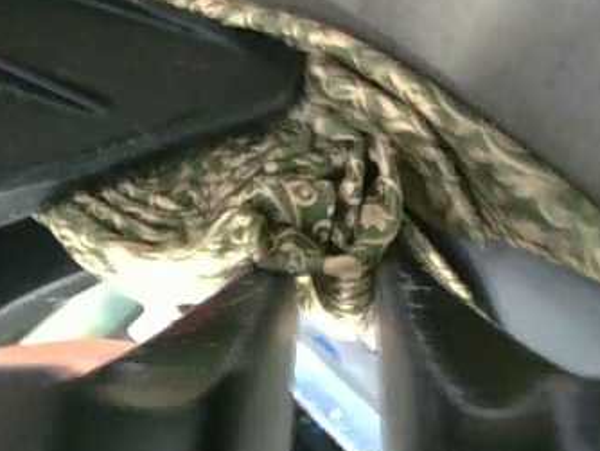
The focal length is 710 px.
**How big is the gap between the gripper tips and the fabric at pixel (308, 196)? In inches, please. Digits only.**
1.2

